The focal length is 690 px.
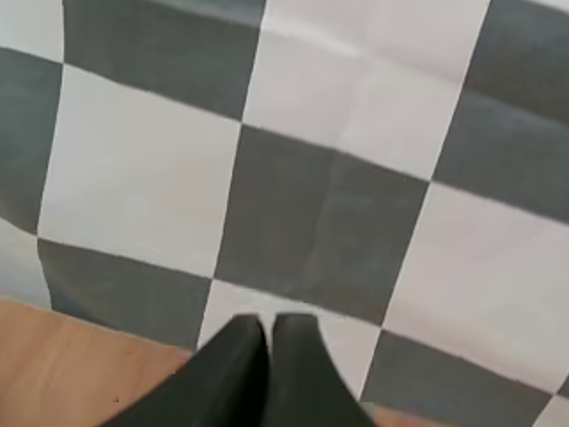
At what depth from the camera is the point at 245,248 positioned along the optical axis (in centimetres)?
60.3

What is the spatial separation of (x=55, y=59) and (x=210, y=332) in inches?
10.71

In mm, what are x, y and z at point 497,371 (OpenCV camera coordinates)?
(183, 135, 587)

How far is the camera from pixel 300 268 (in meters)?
0.599

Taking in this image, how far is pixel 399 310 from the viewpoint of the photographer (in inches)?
23.25

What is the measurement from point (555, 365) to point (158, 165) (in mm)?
369

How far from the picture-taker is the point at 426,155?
0.513 m

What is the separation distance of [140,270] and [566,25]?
1.351ft

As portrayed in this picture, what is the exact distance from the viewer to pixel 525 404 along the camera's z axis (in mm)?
597

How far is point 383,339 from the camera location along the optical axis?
0.610m

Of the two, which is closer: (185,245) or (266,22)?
(266,22)

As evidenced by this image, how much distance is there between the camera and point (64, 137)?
0.591 meters

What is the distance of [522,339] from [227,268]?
0.258 metres

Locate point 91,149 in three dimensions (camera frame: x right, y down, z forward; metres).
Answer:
(-0.161, -0.054, 0.591)

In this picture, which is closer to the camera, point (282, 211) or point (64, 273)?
point (282, 211)

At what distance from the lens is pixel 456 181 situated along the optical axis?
51.5 cm

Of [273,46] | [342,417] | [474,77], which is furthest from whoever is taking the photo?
[273,46]

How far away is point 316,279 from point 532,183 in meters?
0.203

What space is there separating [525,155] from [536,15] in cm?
10.4

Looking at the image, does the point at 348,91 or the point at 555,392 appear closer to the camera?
the point at 348,91

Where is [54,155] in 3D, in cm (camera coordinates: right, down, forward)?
(-19.4, -5.1, 60.1)

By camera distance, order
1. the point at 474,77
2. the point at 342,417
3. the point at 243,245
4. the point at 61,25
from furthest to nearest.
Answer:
the point at 243,245 → the point at 61,25 → the point at 474,77 → the point at 342,417

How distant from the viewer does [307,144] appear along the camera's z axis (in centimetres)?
54.0
